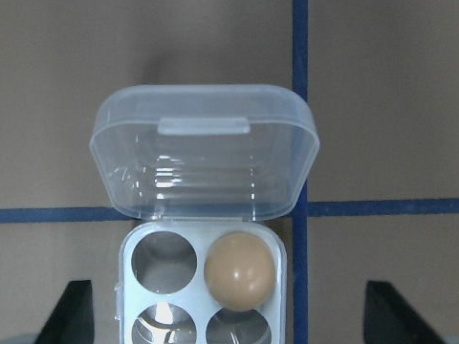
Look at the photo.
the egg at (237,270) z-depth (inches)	10
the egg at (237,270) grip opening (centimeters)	4
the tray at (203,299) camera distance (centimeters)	27
